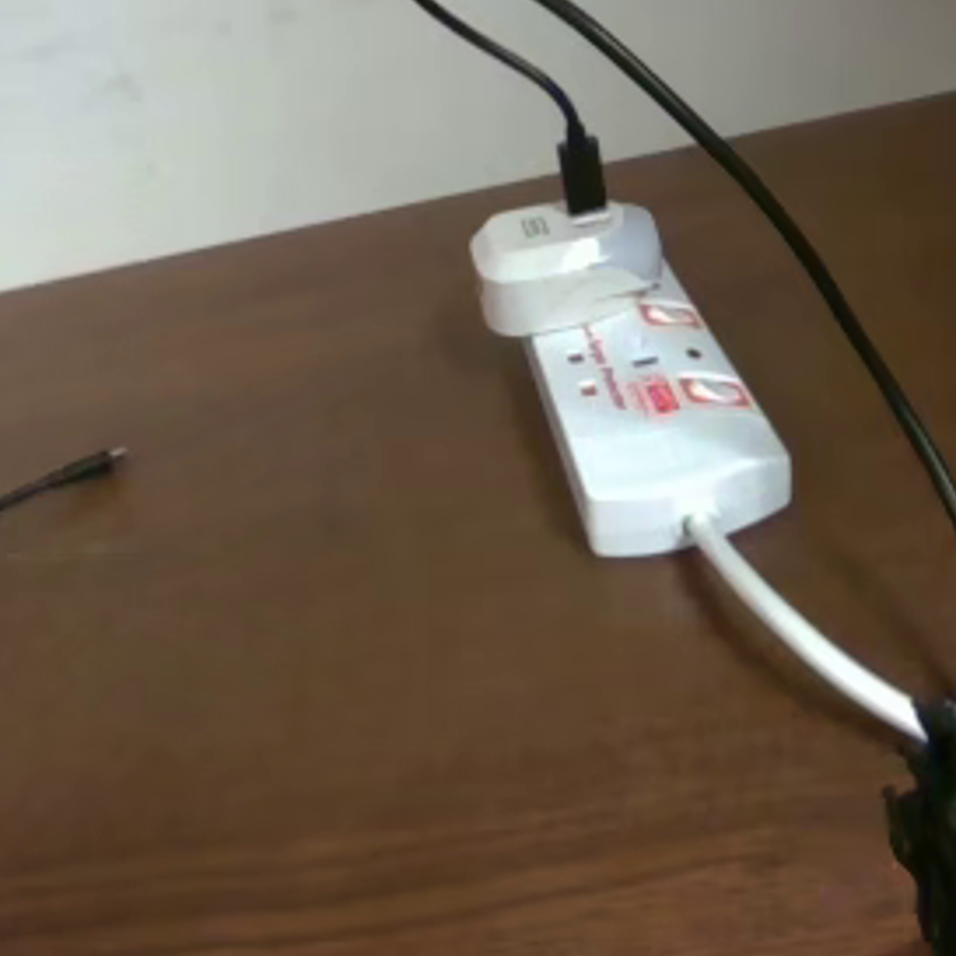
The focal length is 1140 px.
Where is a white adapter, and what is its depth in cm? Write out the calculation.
Location: (562, 264)
Opposite edges: (481, 281), (659, 245)
Size in pixels = sqrt((659 - 481)**2 + (281 - 245)**2) = 182 px
Actual size ~ 7.0 cm
Depth = focal length * actual size / size in pixels = 1140 * 7.0 / 182 = 43.8 cm
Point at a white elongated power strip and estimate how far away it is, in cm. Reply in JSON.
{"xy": [670, 446], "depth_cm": 35.4}
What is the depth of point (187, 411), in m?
0.482
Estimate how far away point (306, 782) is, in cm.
30.2
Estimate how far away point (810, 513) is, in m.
0.352
